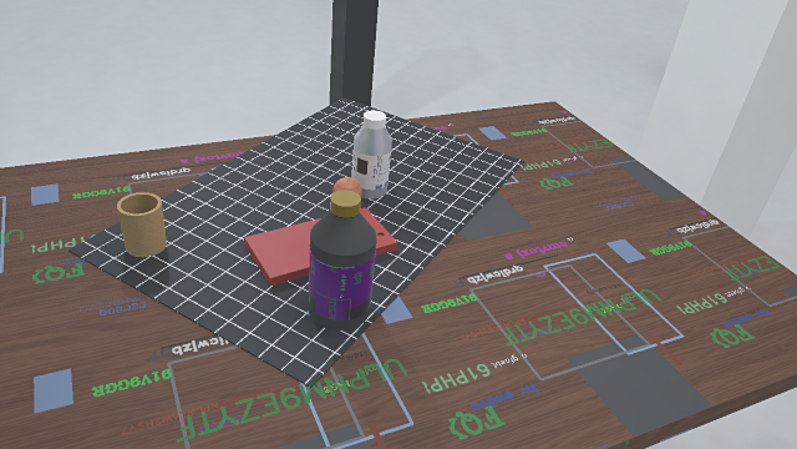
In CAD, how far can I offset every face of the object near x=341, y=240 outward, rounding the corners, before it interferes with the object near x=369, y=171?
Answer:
19.5 cm
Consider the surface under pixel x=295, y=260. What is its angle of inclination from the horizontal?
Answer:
0°
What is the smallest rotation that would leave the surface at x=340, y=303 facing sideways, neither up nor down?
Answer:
0°
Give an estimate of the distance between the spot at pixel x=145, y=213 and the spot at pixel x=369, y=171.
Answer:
29.7 cm
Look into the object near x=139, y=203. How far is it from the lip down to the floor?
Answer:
5.6 cm
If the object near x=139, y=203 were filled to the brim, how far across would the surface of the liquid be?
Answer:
4.0 cm
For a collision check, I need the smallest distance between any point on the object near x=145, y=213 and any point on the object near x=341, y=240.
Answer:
19.7 cm
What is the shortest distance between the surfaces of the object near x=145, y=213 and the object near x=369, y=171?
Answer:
26.2 cm
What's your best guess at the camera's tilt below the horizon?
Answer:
35°
